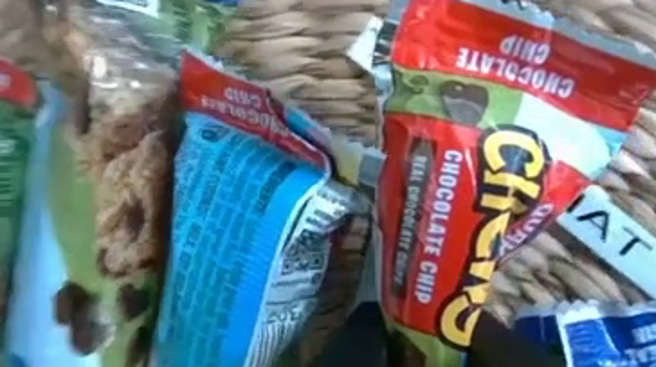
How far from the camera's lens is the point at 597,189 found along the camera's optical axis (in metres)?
0.109

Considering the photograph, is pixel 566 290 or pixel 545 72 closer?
pixel 545 72

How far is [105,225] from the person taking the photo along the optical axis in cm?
11.0

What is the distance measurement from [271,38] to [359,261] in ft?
0.158

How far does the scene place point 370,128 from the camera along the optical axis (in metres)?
0.119

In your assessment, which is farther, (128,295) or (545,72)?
(128,295)

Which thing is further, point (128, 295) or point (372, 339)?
point (128, 295)

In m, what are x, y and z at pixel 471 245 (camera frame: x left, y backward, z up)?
(-0.021, -0.084, -0.009)

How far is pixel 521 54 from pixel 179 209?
6.5 cm

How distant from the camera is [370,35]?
0.377 ft

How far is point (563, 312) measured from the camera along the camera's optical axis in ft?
0.361

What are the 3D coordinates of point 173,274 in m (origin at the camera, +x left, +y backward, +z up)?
(0.029, -0.112, -0.017)

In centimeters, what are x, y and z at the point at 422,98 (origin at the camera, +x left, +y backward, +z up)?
(-1.4, -8.7, 1.3)

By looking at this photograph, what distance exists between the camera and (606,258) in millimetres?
109

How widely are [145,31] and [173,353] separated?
0.061 metres

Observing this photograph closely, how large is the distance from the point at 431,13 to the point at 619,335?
69mm

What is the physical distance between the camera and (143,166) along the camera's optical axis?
11.0cm

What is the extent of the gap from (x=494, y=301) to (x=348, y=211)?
39mm

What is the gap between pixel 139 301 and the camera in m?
0.116

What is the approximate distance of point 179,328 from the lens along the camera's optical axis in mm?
113
